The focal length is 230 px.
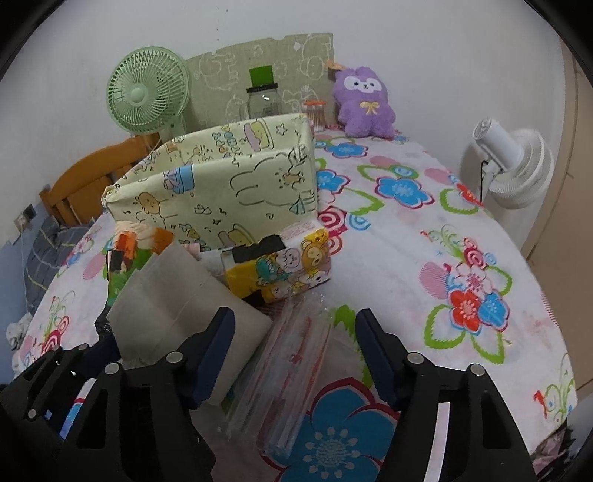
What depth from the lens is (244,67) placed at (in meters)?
0.453

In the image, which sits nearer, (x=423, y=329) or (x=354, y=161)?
(x=423, y=329)

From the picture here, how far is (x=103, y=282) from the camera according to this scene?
0.214 metres

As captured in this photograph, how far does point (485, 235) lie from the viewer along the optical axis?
0.192 meters

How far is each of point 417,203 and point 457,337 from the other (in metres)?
0.175

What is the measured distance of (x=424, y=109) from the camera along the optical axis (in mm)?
494

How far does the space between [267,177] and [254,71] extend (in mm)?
413

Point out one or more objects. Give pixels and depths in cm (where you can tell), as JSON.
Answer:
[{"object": "purple plush", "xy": [363, 99], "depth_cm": 40.8}, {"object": "flowered cloth", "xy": [426, 259], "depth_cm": 18.2}, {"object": "yellow cartoon tissue pack", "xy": [281, 267], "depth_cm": 14.6}, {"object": "white fan", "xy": [515, 167]}, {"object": "white tissue pack", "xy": [178, 311], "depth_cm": 11.6}, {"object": "pale green cartoon-print fabric box", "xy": [222, 178], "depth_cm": 15.0}]

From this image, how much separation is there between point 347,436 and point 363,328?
6.9 cm

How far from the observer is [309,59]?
0.437 meters

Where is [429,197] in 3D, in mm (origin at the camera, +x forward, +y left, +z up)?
(253, -175, 73)

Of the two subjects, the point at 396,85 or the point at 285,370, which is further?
the point at 396,85

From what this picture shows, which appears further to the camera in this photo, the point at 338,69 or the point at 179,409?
the point at 338,69

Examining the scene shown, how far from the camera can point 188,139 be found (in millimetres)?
260

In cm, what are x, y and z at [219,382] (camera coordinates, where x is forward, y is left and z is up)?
(11.7, 4.5, -7.8)

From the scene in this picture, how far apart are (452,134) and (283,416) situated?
822 mm

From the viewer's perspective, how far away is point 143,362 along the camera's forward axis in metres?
0.100

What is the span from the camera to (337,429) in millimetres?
101
